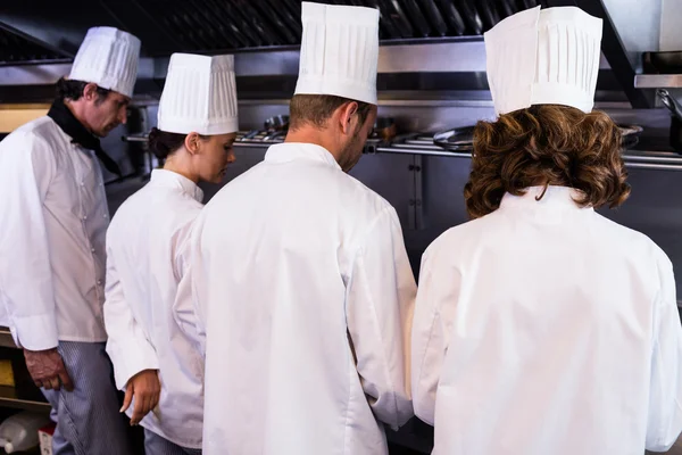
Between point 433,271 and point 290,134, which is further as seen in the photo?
point 290,134

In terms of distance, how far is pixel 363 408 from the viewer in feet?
3.85

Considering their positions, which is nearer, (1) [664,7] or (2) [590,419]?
(2) [590,419]

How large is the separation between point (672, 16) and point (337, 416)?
1335 mm

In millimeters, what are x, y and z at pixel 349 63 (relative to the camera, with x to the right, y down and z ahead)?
(17, -320, 1256)

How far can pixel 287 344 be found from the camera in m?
1.14

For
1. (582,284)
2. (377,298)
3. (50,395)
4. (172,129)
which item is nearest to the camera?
(582,284)

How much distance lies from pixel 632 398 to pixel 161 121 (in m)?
1.17

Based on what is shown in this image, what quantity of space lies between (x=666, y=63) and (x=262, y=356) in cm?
113

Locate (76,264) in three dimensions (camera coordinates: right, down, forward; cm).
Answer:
(-75, 10, 182)

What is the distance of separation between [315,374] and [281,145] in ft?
1.43

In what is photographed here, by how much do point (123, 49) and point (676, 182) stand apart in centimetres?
162

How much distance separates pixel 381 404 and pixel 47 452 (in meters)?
1.47

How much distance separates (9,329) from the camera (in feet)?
6.19

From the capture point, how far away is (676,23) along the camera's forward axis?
1663 millimetres

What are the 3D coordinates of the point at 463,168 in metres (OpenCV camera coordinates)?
(0.39, -0.19, 2.05)

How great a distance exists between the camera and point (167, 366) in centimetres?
146

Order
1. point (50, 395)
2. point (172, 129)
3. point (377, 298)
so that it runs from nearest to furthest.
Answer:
point (377, 298) < point (172, 129) < point (50, 395)

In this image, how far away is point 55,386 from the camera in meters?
1.77

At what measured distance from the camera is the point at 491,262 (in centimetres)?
96

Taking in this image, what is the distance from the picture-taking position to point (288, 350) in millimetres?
1138

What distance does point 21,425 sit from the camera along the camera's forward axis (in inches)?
87.8

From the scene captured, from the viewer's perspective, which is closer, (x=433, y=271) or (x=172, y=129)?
(x=433, y=271)
